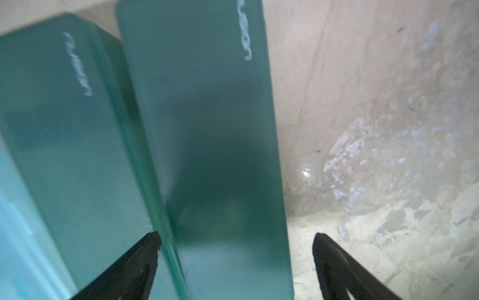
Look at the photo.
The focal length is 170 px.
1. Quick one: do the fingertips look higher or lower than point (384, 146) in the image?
lower
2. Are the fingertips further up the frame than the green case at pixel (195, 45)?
no
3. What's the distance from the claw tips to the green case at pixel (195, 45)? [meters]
0.10 meters
